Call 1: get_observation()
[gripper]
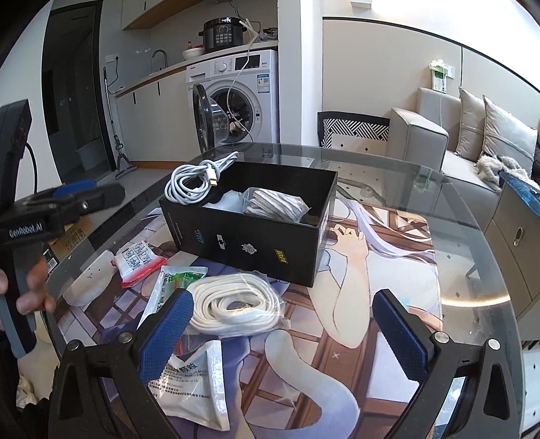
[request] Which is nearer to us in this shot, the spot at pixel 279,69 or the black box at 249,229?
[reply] black box at 249,229
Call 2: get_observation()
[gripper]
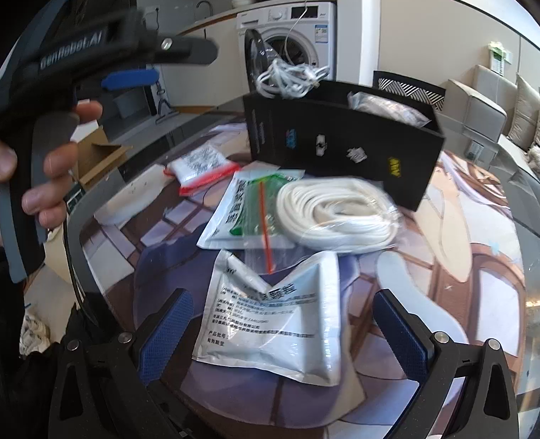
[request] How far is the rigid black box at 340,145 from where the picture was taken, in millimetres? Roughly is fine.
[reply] 164
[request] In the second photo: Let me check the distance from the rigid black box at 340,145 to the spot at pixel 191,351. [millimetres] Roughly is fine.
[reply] 181
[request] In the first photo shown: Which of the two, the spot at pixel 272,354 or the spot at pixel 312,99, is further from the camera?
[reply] spot at pixel 312,99
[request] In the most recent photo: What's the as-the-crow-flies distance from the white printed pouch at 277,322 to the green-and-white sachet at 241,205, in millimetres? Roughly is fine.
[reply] 95
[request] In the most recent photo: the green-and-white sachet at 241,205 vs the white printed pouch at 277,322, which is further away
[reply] green-and-white sachet
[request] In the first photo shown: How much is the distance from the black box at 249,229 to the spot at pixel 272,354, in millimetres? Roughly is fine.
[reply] 108
